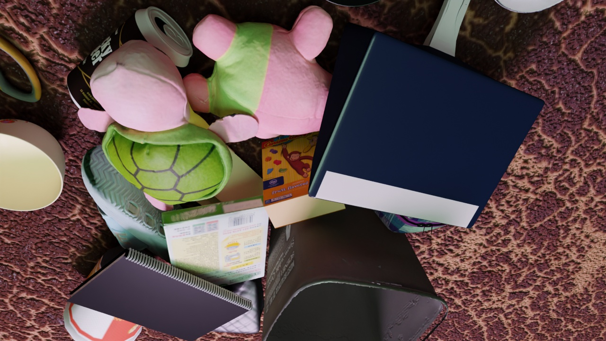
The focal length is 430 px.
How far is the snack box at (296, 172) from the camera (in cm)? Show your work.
Edge pixels: (282, 136), (305, 220)
Real size ≈ 11.1 cm
Apparent size = sqrt((305 - 282)^2 + (220 - 136)^2) = 87 px
Distance from the camera = focal length * real size / apparent size = 430 * 11.1 / 87 = 54.9 cm
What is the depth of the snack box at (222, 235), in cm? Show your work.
Edge pixels: (163, 229), (268, 229)
Real size ≈ 14.4 cm
Apparent size = 268 - 163 = 105 px
Distance from the camera = focal length * real size / apparent size = 430 * 14.4 / 105 = 59.0 cm
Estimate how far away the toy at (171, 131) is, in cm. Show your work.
Edge pixels: (89, 81), (228, 181)
Real size ≈ 18.0 cm
Apparent size = sqrt((228 - 89)^2 + (181 - 81)^2) = 171 px
Distance from the camera = focal length * real size / apparent size = 430 * 18.0 / 171 = 45.3 cm
